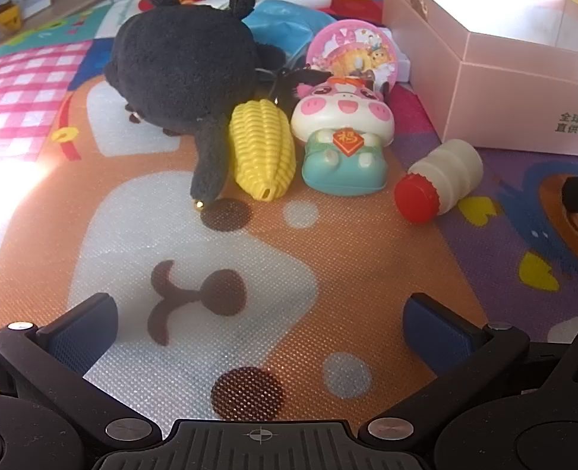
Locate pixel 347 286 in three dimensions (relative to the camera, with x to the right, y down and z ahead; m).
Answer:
(0.022, 0.020, 0.169)

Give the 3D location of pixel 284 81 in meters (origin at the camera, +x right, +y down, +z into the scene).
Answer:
(-0.002, -0.085, 0.237)

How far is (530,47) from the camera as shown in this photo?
196 millimetres

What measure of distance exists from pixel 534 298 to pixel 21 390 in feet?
0.584

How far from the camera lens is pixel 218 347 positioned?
0.483 ft

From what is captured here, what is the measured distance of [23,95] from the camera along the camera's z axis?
0.266m

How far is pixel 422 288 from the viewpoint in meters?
0.168

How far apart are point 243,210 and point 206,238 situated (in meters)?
0.023

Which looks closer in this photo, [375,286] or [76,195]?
[375,286]

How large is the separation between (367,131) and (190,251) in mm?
95

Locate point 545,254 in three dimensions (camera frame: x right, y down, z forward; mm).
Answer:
(119, 11, 181)

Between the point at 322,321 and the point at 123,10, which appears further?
the point at 123,10

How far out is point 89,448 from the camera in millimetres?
61

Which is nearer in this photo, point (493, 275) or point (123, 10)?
point (493, 275)

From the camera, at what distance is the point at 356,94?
201mm

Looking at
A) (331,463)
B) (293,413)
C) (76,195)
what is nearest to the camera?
(331,463)

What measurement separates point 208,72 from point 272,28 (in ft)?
0.276

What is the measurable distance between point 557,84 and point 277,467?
0.244 metres

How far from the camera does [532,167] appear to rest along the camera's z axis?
0.230m

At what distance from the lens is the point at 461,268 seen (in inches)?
6.91

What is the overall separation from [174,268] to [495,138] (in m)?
0.190

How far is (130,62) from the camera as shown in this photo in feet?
0.668

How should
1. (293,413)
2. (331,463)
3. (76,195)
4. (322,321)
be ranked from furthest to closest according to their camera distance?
(76,195) → (322,321) → (293,413) → (331,463)
